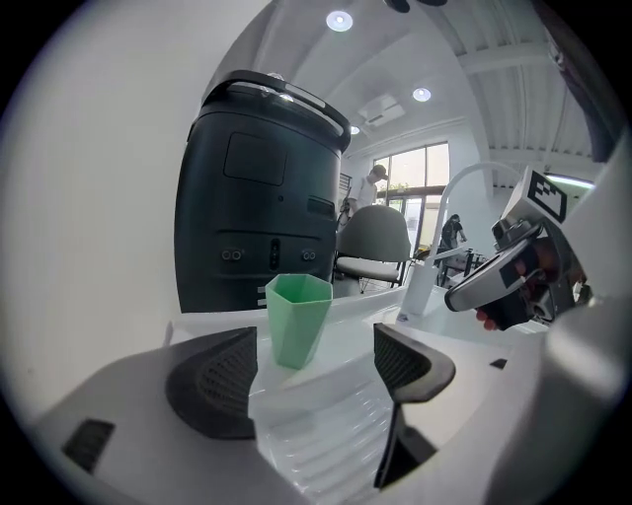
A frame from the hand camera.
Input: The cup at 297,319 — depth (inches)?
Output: Looks like 4.6 inches.
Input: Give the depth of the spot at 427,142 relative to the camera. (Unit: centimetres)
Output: Close to 371.4 centimetres.
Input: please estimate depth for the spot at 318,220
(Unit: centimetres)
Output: Depth: 47.4 centimetres.
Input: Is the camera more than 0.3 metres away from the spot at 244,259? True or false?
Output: true
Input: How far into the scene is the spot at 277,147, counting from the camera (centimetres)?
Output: It's about 34.6 centimetres away.
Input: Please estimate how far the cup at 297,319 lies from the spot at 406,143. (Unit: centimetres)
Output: I'd say 678.8 centimetres.
